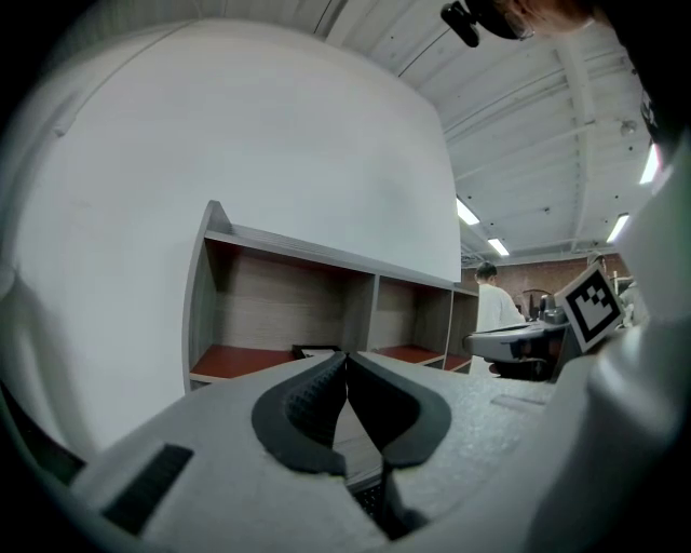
Depth comparison of the spot at <462, 157> and the spot at <431, 145>: the farther is the spot at <462, 157>.
The image puts the spot at <357, 288> at a depth of 37.2 centimetres.
Looking through the camera, the spot at <437, 196> is about 70.5 centimetres away.
Seen from the camera, of the spot at <200, 259> and the spot at <425, 337> the further one is the spot at <425, 337>.
Judging by eye, the spot at <444, 201> is 73.0 centimetres from the camera.
The spot at <200, 259> and the spot at <425, 337> sit about 61.9 centimetres from each other.
